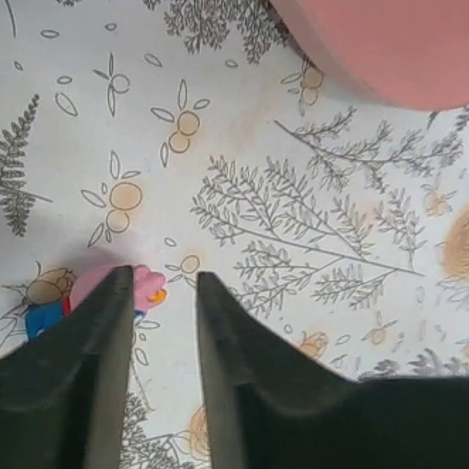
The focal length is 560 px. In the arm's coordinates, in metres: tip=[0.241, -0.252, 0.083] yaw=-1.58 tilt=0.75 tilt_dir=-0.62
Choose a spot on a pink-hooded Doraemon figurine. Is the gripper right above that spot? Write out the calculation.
Pink-hooded Doraemon figurine: at (149, 295)
Going straight down, the gripper lands at: (81, 221)
Gap right in the image ≈ 0.017 m
Gap up in the image ≈ -0.024 m
Image right, in the arm's axes = (cos(yaw), sin(yaw)) = (cos(-1.58), sin(-1.58)) = (-0.009, -1.000)
Image up, in the arm's axes = (-sin(yaw), cos(yaw)) = (1.000, -0.009)
Move = gap right * image right + gap up * image up = 0.017 * (-0.009, -1.000) + (-0.024) * (1.000, -0.009) = (-0.024, -0.017) m
New position = tip + move = (0.241, -0.252) + (-0.024, -0.017) = (0.217, -0.269) m
Distance to move = sqrt((-0.024)^2 + (-0.017)^2) = 0.029 m
Lined up (within 0.02 m)? 0.029 >= 0.02, so no
